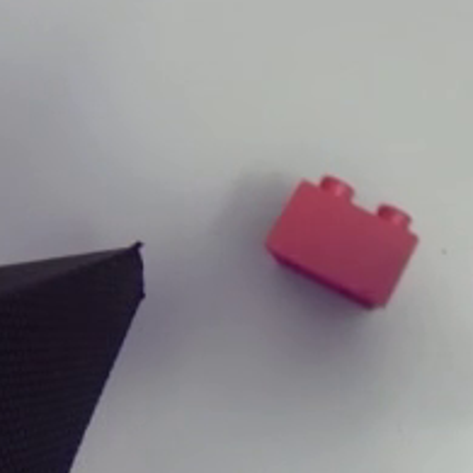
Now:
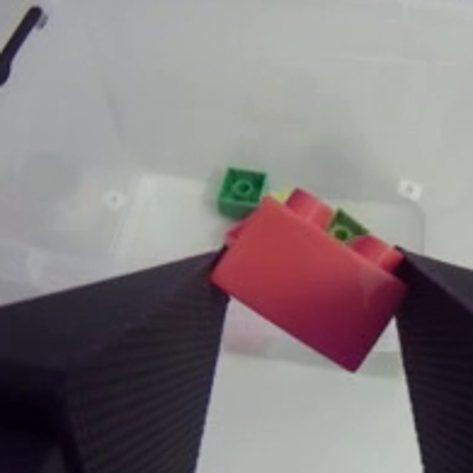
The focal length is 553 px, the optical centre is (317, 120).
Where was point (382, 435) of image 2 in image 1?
out of view
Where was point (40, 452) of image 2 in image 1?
on the gripper
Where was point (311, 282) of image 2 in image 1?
moved
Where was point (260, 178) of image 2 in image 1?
out of view
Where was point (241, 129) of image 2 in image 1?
out of view
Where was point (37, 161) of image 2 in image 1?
out of view
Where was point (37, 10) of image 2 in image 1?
out of view
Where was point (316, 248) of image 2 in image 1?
moved
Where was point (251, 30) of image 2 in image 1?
out of view
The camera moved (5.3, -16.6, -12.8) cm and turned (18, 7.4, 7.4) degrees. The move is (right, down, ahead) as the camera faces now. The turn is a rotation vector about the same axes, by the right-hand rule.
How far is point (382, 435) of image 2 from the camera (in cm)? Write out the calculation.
Match in image 1: out of view, so can't triangulate
Depth by eye ≈ 30.7 cm
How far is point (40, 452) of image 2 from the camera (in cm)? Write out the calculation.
Match in image 1: it moves with the camera, so can't triangulate
Depth by eye ≈ 3.6 cm
